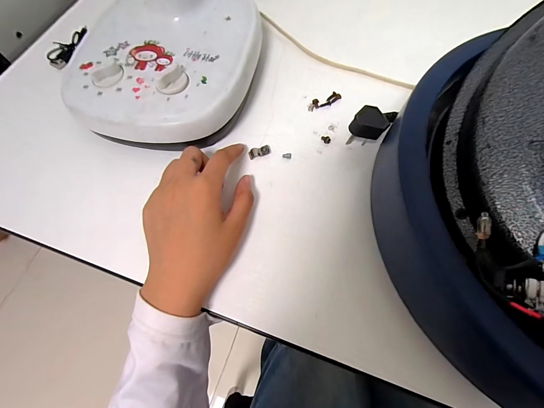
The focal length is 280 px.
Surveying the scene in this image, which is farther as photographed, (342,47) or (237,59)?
(342,47)

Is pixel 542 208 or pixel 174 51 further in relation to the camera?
pixel 174 51

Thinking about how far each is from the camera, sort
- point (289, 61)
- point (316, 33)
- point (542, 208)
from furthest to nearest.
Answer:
point (316, 33) → point (289, 61) → point (542, 208)

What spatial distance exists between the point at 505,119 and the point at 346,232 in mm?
140

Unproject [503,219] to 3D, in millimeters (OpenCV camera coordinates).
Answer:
(155, 11, 186)

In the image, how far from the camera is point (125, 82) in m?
0.26

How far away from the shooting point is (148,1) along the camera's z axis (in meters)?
0.31

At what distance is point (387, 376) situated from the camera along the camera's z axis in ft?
0.67

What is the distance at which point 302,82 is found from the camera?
1.070ft

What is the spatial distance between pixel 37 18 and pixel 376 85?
56.3cm

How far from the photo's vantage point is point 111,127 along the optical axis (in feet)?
0.84

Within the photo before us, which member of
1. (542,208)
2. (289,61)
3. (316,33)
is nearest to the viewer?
(542,208)

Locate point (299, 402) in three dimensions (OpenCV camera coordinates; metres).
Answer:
(0.037, 0.272, 0.379)

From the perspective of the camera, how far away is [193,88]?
0.844 ft

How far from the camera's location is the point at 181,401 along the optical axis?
20.9cm

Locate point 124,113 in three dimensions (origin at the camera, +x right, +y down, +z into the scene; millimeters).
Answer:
(-134, -82, 252)

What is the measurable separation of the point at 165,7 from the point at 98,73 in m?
0.12

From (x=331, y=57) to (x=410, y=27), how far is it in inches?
4.84

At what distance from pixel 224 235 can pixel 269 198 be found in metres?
0.07

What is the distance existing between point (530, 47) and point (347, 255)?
19.3 cm

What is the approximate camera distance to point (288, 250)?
246mm

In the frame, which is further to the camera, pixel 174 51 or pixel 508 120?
pixel 174 51

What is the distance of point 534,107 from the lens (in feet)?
0.60
